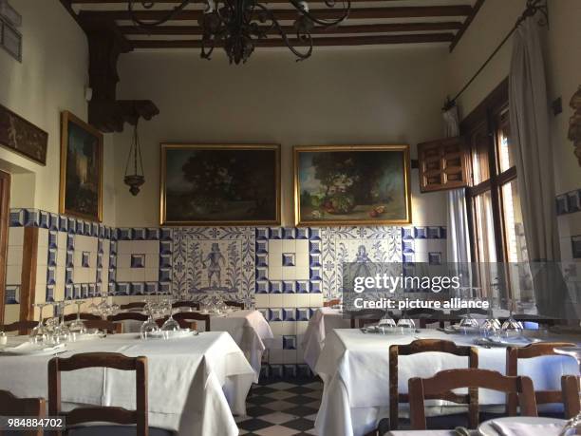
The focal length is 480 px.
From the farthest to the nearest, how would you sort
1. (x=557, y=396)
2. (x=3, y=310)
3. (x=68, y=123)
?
(x=68, y=123), (x=3, y=310), (x=557, y=396)

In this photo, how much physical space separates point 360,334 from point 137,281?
14.5ft

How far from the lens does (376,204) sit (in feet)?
22.6

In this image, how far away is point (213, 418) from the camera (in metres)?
2.45

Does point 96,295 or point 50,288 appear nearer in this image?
point 50,288

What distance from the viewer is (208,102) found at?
708 centimetres

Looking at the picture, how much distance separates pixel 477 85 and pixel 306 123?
2405mm

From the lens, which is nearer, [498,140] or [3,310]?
[3,310]

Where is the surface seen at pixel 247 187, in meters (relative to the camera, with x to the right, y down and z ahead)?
(-0.62, -0.44, 6.87)

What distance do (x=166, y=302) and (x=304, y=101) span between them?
14.4ft

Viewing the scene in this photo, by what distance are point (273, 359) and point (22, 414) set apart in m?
5.36

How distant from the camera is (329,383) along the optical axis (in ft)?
9.17

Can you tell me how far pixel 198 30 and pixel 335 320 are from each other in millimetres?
4306

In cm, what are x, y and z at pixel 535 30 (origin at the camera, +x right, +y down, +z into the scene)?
(223, -170, 432)

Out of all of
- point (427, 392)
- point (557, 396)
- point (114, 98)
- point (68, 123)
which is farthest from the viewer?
point (114, 98)

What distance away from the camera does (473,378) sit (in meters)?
1.80

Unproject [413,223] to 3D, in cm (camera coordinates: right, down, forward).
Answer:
(180, 8, 696)

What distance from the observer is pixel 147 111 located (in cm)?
657

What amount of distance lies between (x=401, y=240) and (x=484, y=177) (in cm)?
146

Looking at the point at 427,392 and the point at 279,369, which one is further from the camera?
the point at 279,369

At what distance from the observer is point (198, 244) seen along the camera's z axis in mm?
6766

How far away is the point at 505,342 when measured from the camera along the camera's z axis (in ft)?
9.34

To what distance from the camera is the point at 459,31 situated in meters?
6.64
